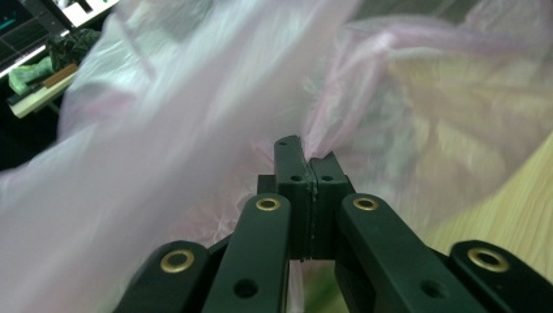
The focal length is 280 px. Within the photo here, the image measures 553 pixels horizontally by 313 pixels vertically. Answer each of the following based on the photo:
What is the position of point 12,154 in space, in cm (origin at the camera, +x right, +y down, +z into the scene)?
(-117.0, -0.9, 124.5)

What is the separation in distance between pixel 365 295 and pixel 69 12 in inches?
79.05

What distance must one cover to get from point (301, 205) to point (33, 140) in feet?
5.78

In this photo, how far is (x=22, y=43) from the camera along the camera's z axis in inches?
54.70

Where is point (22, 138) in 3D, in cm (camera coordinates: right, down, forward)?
(-118.0, -8.3, 130.6)

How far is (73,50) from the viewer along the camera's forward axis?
1.22 m

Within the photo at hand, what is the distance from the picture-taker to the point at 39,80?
1.28 meters

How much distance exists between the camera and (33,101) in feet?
3.94

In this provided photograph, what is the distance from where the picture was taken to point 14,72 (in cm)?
128.6

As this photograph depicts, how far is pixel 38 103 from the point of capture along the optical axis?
1192mm

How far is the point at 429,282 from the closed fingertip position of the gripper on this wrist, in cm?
7.0

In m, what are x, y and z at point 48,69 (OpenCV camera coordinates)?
(-1.046, -0.399, 1.290)

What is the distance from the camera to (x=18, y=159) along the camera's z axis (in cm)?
126.6

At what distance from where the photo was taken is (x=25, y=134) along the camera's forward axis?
4.398 ft

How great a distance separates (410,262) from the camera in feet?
0.17
